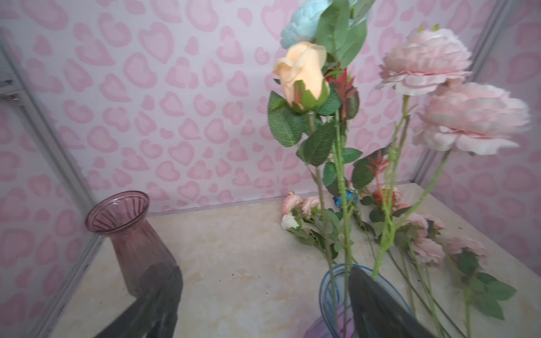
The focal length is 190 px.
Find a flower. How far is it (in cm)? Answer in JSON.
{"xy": [472, 115], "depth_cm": 15.8}
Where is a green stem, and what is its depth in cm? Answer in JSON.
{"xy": [310, 114], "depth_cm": 19.0}
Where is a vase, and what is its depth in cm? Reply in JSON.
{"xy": [117, 218], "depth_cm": 36.8}
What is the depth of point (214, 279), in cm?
45.5
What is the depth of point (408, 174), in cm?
79.7
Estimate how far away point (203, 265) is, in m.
0.48
